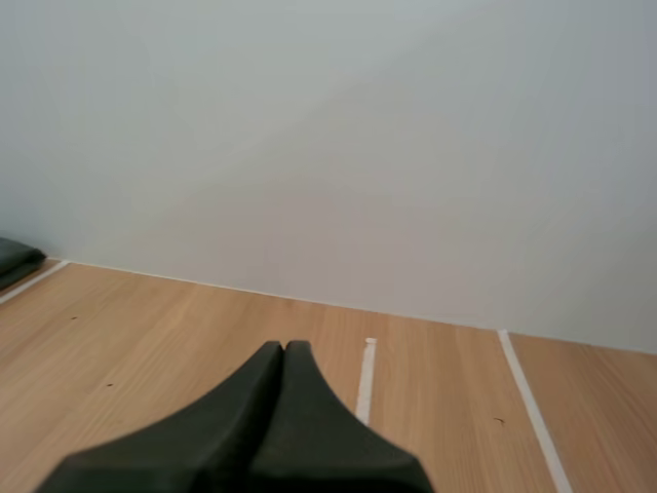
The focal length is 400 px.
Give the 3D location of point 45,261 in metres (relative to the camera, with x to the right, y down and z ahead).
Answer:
(-0.414, 0.017, 0.567)

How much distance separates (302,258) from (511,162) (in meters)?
0.266

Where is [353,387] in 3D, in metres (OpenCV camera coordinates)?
(0.021, 0.137, 0.395)

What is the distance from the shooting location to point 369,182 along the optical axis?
45.2cm

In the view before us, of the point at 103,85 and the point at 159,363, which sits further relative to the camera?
the point at 103,85

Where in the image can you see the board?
[330, 154]

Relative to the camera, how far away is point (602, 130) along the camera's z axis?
15.49 inches

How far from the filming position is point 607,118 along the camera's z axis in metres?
0.388

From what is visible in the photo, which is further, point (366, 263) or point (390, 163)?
point (366, 263)

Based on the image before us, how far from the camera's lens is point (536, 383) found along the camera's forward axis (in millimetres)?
422

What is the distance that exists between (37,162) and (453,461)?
0.595 metres

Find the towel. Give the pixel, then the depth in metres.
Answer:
(15, 261), 0.504 metres

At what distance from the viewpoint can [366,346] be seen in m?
0.457

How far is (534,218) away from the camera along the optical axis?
1.441 feet

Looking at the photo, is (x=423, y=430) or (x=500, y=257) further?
(x=500, y=257)

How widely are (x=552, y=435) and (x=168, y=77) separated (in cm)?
53.3

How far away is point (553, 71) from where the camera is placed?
37.8 centimetres

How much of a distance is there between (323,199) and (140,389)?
10.78 inches

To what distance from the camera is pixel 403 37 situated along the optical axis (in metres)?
0.386
